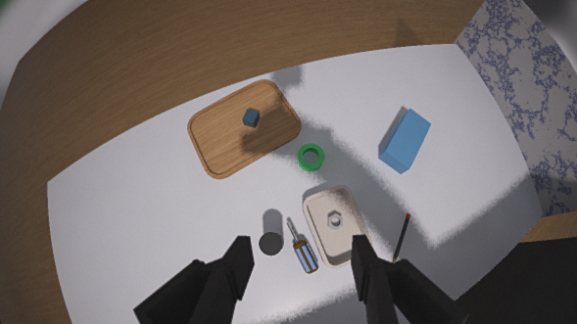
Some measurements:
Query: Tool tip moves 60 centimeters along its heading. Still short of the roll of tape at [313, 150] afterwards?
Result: No
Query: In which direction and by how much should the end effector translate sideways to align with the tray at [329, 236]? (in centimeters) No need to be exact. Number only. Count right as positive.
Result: 4
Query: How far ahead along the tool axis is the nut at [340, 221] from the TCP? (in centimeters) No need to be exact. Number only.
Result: 24
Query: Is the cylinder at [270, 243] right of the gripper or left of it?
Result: left
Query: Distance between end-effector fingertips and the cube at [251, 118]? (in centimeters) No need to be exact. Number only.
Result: 34
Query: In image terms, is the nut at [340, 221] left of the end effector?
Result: No
